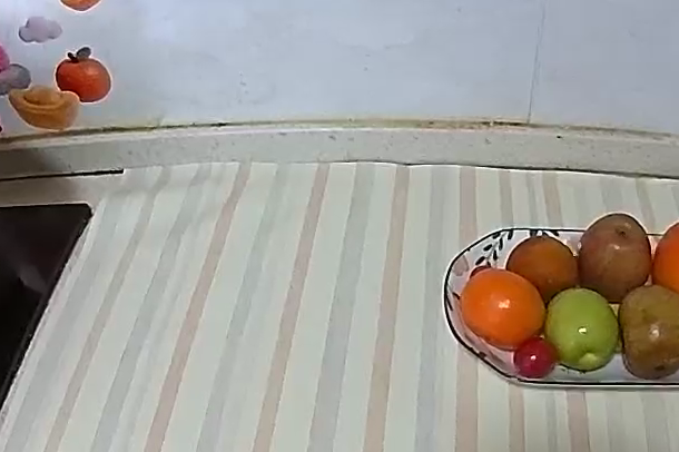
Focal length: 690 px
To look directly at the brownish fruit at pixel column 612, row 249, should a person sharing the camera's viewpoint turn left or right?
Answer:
Right
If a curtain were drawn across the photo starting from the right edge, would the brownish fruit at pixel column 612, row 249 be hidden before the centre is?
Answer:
Yes
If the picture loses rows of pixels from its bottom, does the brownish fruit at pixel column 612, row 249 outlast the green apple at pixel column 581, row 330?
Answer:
Yes
